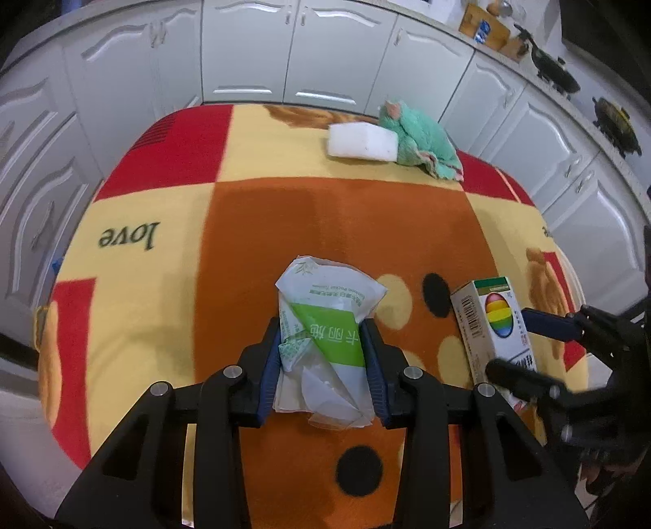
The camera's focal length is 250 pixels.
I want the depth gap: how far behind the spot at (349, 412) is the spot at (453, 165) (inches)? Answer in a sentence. The gap is 6.0 inches.
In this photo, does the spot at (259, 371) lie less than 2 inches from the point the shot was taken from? Nope.
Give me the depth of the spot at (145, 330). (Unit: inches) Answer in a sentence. I'd say 4.7 inches.
